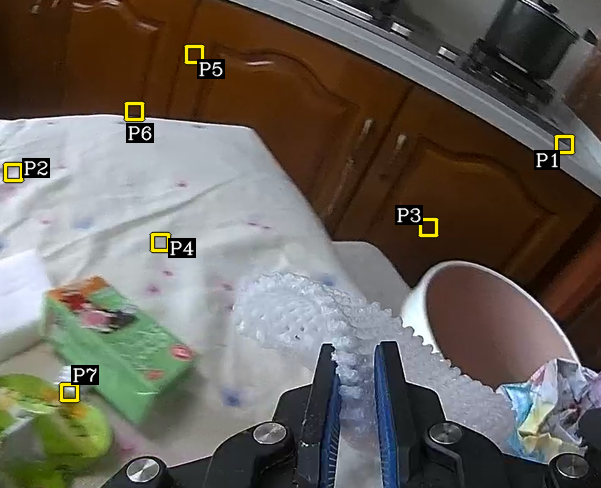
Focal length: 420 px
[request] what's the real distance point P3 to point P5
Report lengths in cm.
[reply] 61.9
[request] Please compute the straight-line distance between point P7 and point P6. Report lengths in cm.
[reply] 86.1
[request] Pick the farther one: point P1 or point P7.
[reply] point P1
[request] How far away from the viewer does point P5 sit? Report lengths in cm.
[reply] 78.9
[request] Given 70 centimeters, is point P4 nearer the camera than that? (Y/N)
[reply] Y.
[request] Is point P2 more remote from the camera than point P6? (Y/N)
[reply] N.
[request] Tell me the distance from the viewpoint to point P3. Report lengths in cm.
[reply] 85.7
